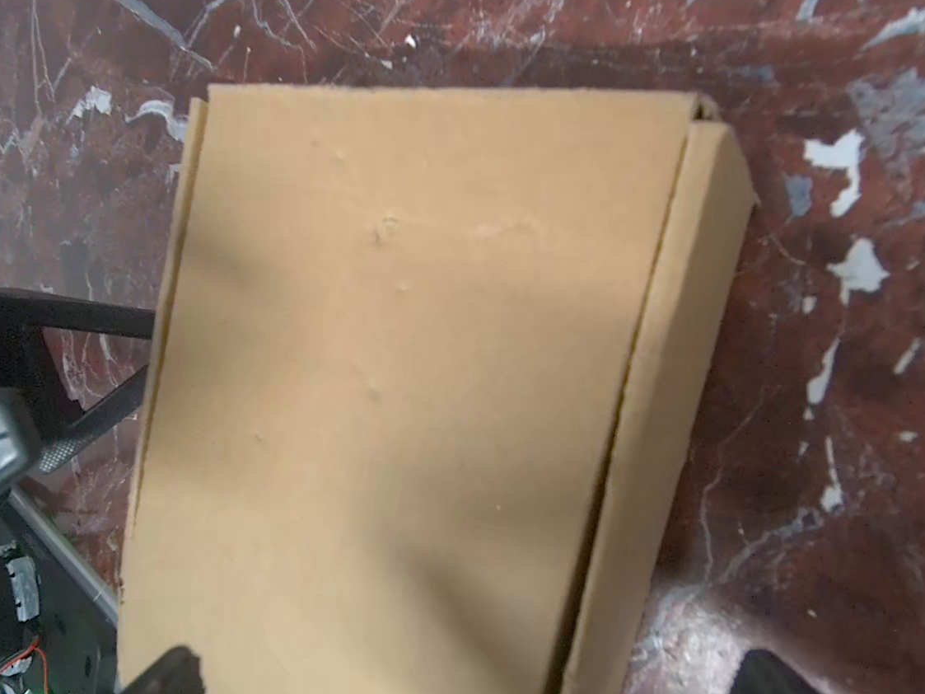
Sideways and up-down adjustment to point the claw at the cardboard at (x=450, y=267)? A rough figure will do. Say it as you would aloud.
Left: one millimetre, up: fifty millimetres.

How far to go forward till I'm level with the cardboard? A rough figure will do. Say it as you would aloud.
Fifty-two millimetres.

